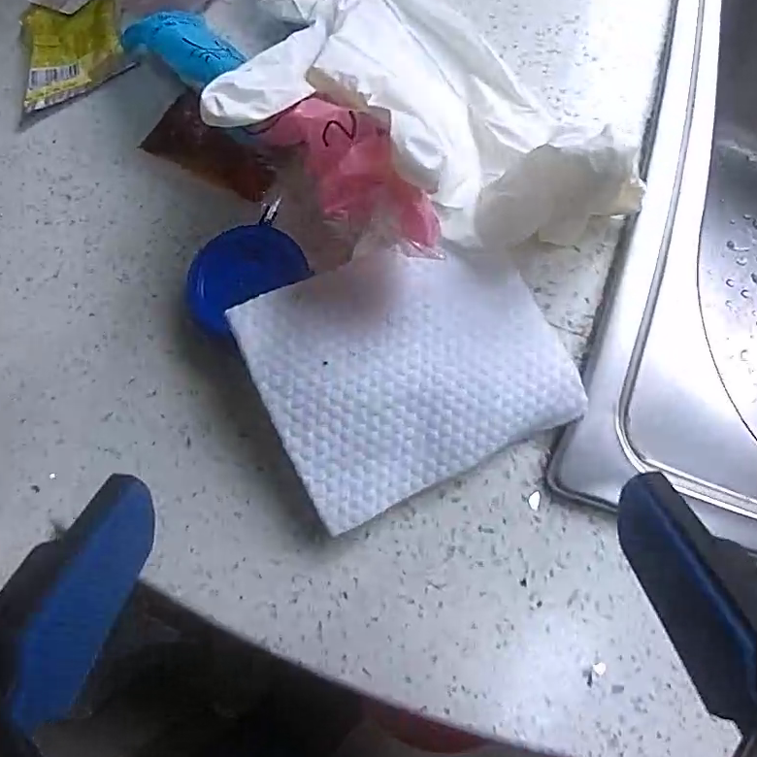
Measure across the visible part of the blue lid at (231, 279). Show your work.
Actual span ~ 4.4 cm
Opposite edges: (189, 313), (288, 236)
Span in pixels = sqrt((288 - 189)**2 + (313 - 236)**2) = 125 px
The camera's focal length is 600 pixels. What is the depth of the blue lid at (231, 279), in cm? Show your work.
Depth = focal length * actual span / span in pixels = 600 * 4.4 / 125 = 21.1 cm
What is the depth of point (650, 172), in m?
0.22
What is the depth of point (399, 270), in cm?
19.7
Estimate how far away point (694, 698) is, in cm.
15.7
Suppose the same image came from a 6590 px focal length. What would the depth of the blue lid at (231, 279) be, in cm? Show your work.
Depth = focal length * actual span / span in pixels = 6590 * 4.4 / 125 = 232.0 cm
